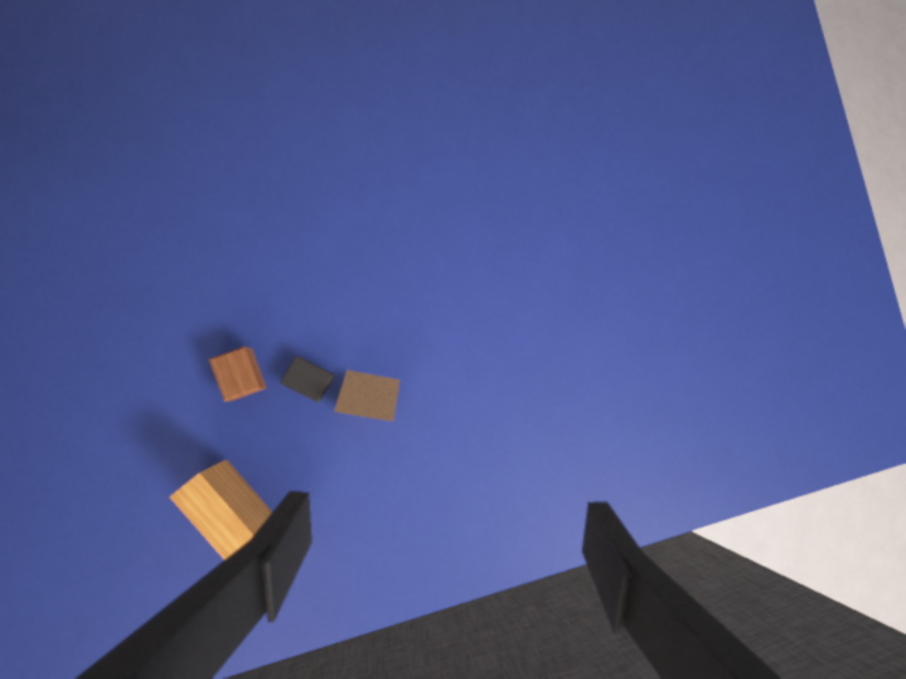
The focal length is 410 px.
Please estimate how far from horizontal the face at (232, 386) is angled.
about 1°
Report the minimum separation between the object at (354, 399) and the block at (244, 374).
about 2.6 inches
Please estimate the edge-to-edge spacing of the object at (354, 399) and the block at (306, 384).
about 0.4 inches
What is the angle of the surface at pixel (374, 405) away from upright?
about 45°
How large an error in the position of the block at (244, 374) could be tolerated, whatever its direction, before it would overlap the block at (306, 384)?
about 0.5 inches
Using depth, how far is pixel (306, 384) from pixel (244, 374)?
about 2.0 inches
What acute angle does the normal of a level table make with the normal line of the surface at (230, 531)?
about 0°
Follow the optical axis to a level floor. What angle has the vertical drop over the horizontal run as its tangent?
about 78°
